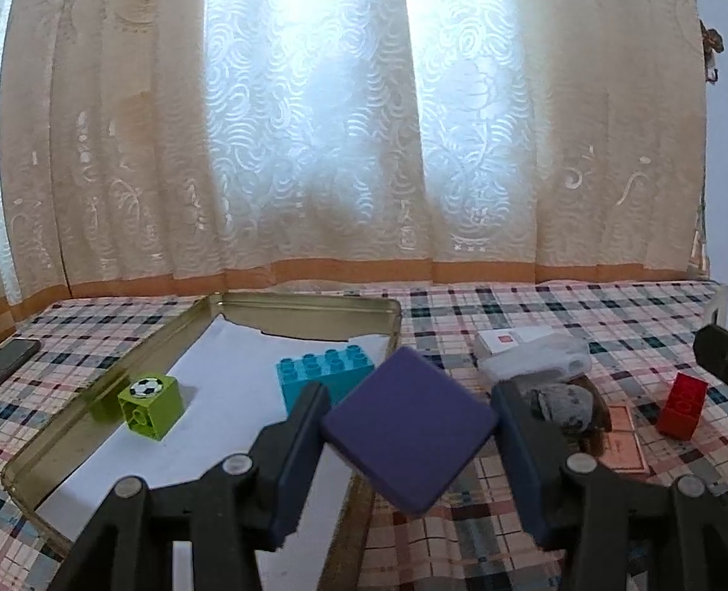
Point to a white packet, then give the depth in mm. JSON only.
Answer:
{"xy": [534, 353], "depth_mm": 275}

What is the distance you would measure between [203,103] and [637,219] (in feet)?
2.021

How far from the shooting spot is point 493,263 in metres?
0.506

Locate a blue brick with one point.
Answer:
(326,375)

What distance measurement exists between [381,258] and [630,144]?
1.274 feet

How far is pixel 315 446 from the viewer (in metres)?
0.101

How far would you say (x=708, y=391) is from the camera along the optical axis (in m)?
0.236

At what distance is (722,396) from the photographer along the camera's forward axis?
224 mm

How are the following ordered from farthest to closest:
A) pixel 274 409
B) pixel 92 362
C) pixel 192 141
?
1. pixel 192 141
2. pixel 92 362
3. pixel 274 409

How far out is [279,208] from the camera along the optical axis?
49.8cm

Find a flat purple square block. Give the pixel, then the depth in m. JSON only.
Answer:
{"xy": [408, 425], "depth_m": 0.102}

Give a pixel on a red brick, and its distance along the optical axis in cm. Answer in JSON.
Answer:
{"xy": [680, 404], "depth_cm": 20.4}

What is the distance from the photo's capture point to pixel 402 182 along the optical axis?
0.458 m

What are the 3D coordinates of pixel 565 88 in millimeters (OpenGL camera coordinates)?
(255, 272, -401)

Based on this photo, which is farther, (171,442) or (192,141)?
(192,141)

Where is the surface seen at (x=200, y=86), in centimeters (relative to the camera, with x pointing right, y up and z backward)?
(-20.9, 25.4, -39.6)

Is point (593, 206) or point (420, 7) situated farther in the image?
point (593, 206)

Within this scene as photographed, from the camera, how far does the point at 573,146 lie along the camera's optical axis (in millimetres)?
431

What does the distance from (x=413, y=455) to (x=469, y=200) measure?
42.4 cm

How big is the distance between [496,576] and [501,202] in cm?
42.7

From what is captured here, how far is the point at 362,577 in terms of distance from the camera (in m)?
0.151

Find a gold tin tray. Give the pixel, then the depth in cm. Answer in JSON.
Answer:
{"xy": [307, 305], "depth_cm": 36.9}
